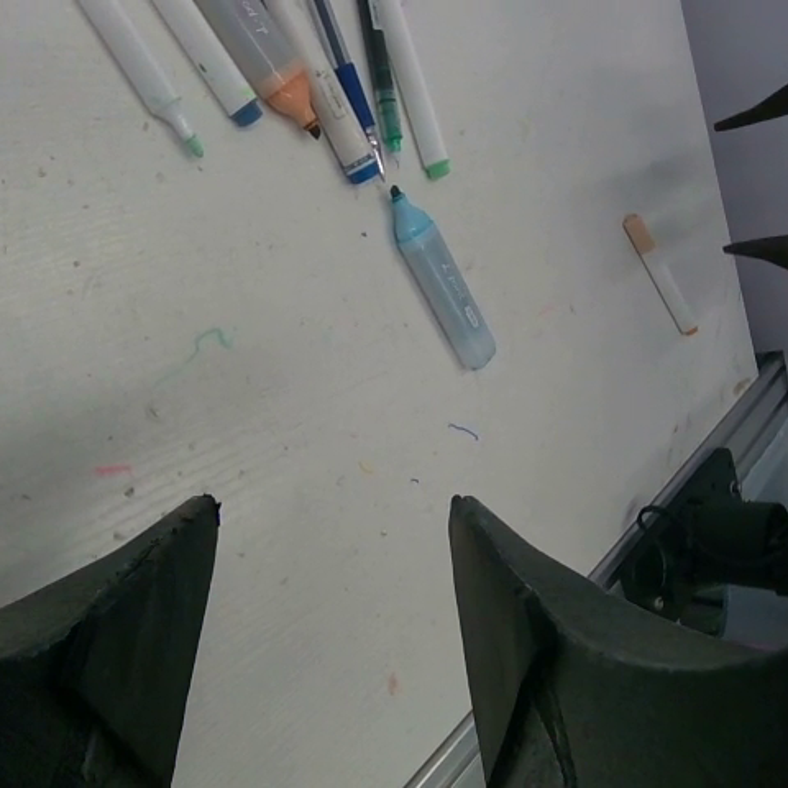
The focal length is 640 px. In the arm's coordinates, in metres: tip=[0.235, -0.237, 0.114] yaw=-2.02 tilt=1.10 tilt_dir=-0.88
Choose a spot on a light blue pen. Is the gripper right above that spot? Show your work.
Light blue pen: pixel (417, 237)
Where the gripper would land: (157, 489)
Gap right in the image: about 0.119 m
Gap up in the image: about 0.119 m
Image right, in the arm's axes = (cos(yaw), sin(yaw)) = (cos(-2.02), sin(-2.02)) = (-0.434, -0.901)
Image up, in the arm's axes = (-sin(yaw), cos(yaw)) = (0.901, -0.434)
Move = gap right * image right + gap up * image up = 0.119 * (-0.434, -0.901) + 0.119 * (0.901, -0.434) = (0.056, -0.159) m
New position = tip + move = (0.235, -0.237) + (0.056, -0.159) = (0.291, -0.396) m
Distance to move = sqrt(0.056^2 + (-0.159)^2) = 0.169 m
Lined up (within 0.02 m)? 0.169 >= 0.02, so no
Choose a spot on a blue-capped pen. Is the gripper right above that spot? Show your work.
Blue-capped pen: pixel (348, 82)
Where the gripper would land: (157, 489)
Gap right in the image: about 0.079 m
Gap up in the image: about 0.182 m
Image right, in the arm's axes = (cos(yaw), sin(yaw)) = (cos(-2.02), sin(-2.02)) = (-0.434, -0.901)
Image up, in the arm's axes = (-sin(yaw), cos(yaw)) = (0.901, -0.434)
Move = gap right * image right + gap up * image up = 0.079 * (-0.434, -0.901) + 0.182 * (0.901, -0.434) = (0.130, -0.150) m
New position = tip + move = (0.235, -0.237) + (0.130, -0.150) = (0.365, -0.387) m
Distance to move = sqrt(0.130^2 + (-0.150)^2) = 0.198 m
Lined up (within 0.02 m)? 0.198 >= 0.02, so no
